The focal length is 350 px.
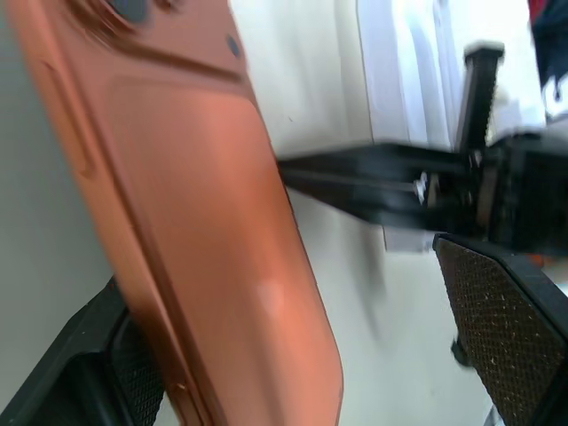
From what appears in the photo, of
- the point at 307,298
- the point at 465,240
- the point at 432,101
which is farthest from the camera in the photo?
the point at 432,101

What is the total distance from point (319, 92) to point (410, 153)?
0.062m

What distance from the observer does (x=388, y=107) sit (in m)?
0.208

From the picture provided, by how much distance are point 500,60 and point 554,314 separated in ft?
0.410

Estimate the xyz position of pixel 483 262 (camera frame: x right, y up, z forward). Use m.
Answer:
(0.044, -0.011, 0.077)

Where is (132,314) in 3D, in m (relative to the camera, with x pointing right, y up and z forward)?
(-0.027, -0.018, 0.062)

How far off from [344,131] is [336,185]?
6.7 cm

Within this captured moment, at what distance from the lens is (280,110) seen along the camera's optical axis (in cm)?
15.0

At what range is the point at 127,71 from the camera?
62mm

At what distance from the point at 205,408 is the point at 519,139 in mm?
145

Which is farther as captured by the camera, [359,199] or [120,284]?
[359,199]

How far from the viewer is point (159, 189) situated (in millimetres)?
63

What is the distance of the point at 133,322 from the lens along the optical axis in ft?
0.208

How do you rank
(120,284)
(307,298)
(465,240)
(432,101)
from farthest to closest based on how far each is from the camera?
(432,101), (307,298), (465,240), (120,284)

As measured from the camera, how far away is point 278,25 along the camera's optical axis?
6.10 inches

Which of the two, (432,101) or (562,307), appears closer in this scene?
(562,307)

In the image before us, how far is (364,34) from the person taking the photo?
0.671 ft

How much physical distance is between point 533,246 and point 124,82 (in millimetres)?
149

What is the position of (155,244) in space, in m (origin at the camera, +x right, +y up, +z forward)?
(-0.022, -0.005, 0.059)

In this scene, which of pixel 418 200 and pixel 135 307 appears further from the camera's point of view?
pixel 418 200

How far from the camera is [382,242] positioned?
0.202 metres

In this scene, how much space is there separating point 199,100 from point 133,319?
0.171 feet

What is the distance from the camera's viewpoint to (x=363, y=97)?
20.0cm
